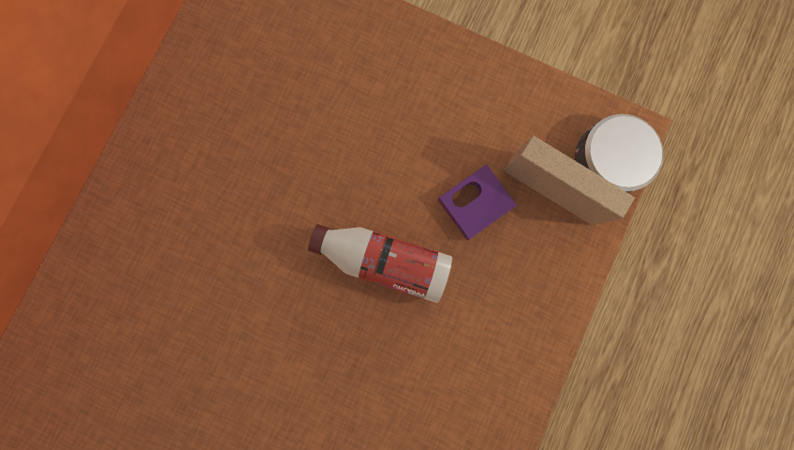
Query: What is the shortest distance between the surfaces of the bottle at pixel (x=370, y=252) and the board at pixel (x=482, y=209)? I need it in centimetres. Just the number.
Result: 3
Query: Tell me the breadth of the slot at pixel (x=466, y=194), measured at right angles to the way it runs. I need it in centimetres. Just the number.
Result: 2
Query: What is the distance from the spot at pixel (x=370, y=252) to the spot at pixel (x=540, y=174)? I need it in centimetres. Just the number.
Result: 19
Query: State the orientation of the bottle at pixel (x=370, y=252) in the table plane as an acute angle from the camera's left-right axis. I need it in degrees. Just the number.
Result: 18
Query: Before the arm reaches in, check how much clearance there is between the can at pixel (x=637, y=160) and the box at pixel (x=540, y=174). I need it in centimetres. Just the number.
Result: 1
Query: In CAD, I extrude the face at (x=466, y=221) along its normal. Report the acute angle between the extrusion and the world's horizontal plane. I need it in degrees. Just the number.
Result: 90
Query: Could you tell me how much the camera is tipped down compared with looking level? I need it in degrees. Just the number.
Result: 84
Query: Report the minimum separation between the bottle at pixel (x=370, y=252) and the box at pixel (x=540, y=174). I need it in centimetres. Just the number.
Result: 12
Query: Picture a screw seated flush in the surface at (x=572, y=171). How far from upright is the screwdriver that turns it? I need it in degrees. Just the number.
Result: 0
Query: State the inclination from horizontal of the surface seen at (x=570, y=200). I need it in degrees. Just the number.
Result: 90
